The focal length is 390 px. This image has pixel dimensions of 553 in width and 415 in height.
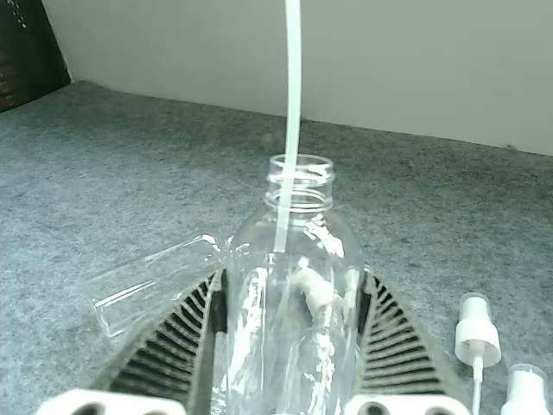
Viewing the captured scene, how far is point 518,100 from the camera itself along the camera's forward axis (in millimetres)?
386

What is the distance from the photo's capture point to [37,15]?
61.4cm

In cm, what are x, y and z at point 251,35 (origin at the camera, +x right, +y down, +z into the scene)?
(-4.4, -21.3, 48.5)

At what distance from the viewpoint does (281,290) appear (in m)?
0.105

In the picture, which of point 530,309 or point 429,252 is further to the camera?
point 429,252

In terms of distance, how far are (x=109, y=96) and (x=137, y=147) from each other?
221mm

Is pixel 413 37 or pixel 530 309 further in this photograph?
pixel 413 37

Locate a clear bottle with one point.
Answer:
(297,284)

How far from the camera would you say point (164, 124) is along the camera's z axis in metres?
0.527

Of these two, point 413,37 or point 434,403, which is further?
point 413,37

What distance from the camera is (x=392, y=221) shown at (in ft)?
1.078

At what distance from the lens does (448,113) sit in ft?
1.391

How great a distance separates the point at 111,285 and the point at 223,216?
107 millimetres

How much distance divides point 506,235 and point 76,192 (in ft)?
1.312

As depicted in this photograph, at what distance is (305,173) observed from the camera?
9.2 centimetres

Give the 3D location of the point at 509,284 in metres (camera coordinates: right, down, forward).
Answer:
(0.152, 0.052, 0.266)

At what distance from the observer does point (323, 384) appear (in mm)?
116

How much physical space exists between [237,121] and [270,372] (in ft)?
1.447
